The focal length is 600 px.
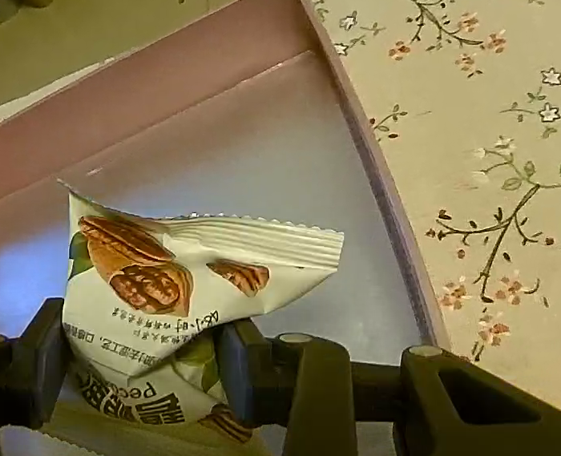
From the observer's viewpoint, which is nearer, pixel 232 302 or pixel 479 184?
pixel 232 302

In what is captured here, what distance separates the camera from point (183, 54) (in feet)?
0.86

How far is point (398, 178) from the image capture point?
9.21 inches

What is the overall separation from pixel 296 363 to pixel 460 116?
169 mm

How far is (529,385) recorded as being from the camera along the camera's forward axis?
181 millimetres

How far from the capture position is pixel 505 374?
0.610 ft

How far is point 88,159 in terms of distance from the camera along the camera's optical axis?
29.5cm

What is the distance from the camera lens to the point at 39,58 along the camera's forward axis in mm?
947

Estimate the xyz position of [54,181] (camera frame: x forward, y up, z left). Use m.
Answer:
(0.298, 0.024, 0.119)

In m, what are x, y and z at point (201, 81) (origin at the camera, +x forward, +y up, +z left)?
(0.275, 0.069, 0.036)

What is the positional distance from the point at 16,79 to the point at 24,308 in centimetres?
81.1

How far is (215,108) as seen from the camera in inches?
11.02

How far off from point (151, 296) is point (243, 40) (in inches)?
6.80

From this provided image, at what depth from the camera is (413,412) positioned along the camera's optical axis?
83 mm

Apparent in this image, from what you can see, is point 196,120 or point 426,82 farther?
point 196,120

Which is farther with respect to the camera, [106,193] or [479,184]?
[106,193]

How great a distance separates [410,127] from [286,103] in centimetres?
5.9

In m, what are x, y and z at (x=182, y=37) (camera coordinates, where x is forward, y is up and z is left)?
(0.254, 0.085, 0.042)

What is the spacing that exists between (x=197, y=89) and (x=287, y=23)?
5.4 cm

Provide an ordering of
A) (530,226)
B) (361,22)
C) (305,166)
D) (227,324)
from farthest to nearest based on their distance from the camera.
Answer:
(361,22) → (305,166) → (530,226) → (227,324)

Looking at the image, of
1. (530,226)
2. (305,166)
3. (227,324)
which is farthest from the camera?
(305,166)

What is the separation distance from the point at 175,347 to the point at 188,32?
0.17 metres

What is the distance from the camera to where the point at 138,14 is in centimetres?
90.2
